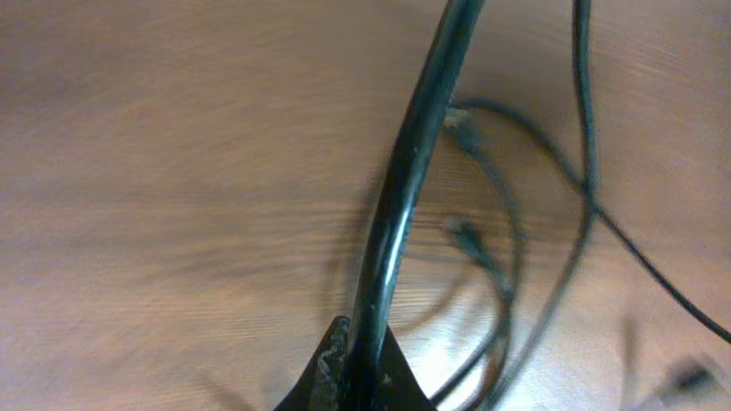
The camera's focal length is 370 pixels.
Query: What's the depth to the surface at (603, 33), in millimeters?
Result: about 315 millimeters
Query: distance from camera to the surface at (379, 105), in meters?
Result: about 0.228 meters
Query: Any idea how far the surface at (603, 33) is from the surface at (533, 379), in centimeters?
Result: about 29.2 centimeters
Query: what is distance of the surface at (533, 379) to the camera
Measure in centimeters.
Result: about 27.5 centimeters
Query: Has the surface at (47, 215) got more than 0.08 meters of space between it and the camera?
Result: yes
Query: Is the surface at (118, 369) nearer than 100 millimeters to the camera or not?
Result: no
